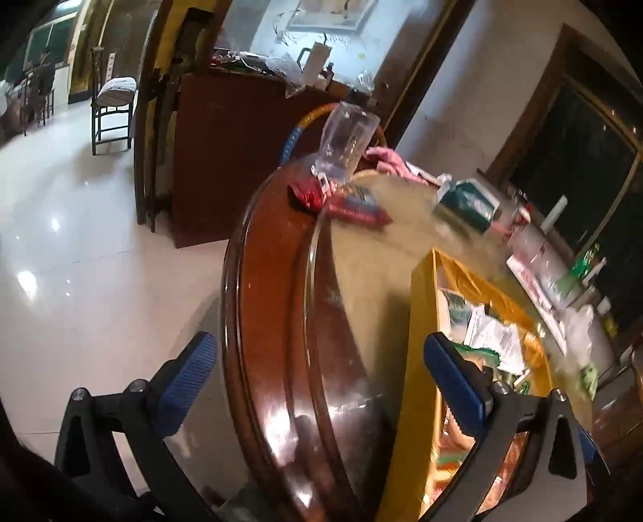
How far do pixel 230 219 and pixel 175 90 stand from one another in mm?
716

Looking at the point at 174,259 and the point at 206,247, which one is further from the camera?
the point at 206,247

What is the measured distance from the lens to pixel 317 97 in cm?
102.6

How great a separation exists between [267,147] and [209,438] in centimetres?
123.2

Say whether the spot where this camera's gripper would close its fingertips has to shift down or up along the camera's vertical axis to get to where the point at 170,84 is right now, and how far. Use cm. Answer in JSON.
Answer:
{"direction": "up", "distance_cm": 73.6}

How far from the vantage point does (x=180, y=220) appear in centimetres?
103.7

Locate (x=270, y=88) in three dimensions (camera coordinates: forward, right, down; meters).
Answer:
(0.878, -0.215, -0.786)

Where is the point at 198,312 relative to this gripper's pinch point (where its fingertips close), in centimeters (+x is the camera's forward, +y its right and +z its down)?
(79.7, -50.0, 16.4)

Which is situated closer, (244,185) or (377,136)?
(244,185)

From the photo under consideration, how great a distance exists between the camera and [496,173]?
1277 millimetres

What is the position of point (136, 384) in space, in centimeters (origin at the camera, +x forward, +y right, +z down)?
(6.1, -6.3, 4.1)

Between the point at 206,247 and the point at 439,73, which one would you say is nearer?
the point at 206,247

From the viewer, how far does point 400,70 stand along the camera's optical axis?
117.3cm

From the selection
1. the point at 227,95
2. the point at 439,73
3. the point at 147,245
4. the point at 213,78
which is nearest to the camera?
the point at 213,78

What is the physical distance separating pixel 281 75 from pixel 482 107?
141.4 centimetres

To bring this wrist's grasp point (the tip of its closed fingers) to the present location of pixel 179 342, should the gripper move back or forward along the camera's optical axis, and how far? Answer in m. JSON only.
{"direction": "forward", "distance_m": 0.680}

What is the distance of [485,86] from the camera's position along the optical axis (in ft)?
3.71

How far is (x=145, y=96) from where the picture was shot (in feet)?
2.00

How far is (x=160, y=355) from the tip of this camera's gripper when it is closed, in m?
0.91

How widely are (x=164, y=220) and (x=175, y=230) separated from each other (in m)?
0.18

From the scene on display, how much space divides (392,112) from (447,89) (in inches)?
22.65

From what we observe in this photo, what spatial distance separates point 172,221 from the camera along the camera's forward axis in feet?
3.83

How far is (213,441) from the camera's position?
59.8cm

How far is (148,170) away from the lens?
86.0cm

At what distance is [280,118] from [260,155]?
208mm

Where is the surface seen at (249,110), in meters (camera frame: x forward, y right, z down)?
(0.903, -0.305, -0.679)

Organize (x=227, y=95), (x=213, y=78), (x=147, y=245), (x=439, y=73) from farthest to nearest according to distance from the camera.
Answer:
(x=439, y=73) > (x=147, y=245) > (x=227, y=95) > (x=213, y=78)
